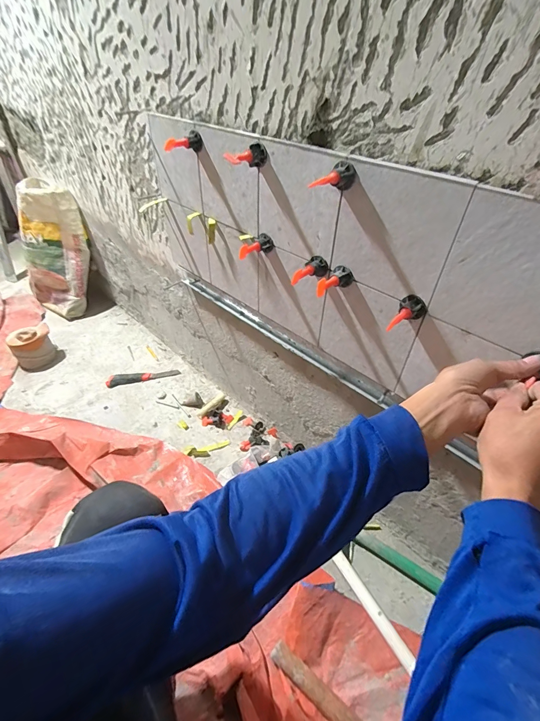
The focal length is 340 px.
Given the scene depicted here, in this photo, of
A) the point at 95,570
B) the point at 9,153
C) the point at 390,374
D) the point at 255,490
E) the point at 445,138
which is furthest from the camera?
the point at 9,153

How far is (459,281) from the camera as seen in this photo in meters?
0.38

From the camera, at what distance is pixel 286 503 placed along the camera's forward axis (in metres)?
0.28

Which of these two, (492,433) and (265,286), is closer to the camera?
(492,433)

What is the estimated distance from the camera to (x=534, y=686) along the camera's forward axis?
0.673ft

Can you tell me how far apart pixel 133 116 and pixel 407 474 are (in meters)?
0.81

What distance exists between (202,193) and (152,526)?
563 mm

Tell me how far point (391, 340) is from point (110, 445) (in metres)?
0.72

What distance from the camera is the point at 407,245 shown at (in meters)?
0.41

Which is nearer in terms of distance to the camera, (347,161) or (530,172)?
(530,172)

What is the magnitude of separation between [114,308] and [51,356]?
295 mm

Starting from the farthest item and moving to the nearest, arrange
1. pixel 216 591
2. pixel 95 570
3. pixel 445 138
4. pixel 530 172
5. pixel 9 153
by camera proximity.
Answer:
pixel 9 153 > pixel 445 138 > pixel 530 172 > pixel 216 591 > pixel 95 570

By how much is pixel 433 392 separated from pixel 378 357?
0.19 m

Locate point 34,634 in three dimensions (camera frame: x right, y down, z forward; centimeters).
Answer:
(-11.8, 13.7, 17.1)

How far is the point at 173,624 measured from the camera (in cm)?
20.9

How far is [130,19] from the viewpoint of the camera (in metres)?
0.56

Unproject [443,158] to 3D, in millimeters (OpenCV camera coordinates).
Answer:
(180, -210, 356)

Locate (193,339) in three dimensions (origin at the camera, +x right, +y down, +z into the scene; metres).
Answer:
(-0.230, -0.062, 1.021)

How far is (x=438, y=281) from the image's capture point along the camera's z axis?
0.40 meters

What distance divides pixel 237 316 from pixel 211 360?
268mm

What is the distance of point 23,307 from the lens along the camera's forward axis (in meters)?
1.30

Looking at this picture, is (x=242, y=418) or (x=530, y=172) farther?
(x=242, y=418)

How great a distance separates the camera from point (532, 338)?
0.36m
